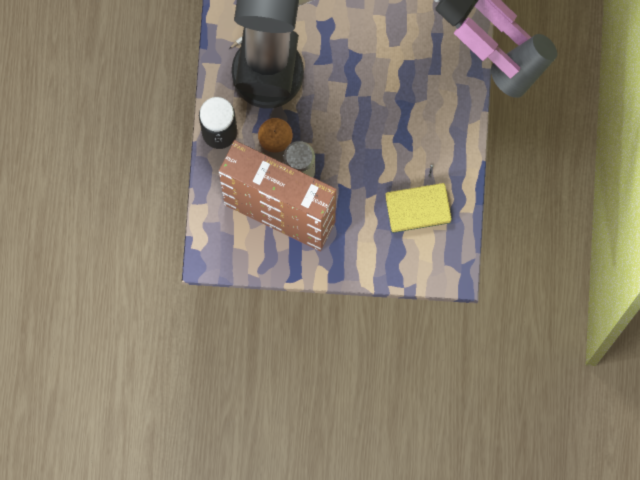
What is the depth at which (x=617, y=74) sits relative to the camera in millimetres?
5198

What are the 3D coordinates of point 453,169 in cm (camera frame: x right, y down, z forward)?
(23.3, -12.3, 486.9)

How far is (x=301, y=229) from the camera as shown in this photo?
15.480ft

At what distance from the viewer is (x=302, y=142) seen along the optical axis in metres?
4.742

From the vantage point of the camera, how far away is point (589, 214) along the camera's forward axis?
5527mm

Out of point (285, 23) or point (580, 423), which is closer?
point (285, 23)

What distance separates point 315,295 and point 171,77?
0.526 metres

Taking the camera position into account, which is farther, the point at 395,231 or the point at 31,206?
the point at 31,206

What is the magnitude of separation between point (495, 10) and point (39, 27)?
1338 millimetres

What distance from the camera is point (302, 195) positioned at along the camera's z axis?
454.9cm

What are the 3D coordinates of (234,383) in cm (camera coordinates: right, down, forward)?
(-16.8, 28.1, 546.7)

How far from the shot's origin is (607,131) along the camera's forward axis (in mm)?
5328

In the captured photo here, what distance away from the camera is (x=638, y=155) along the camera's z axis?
4.721 meters

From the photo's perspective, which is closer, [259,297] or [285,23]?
[285,23]

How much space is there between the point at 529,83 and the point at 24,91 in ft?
4.544

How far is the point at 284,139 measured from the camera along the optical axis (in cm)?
482.7

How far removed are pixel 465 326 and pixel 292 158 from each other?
2.883 feet
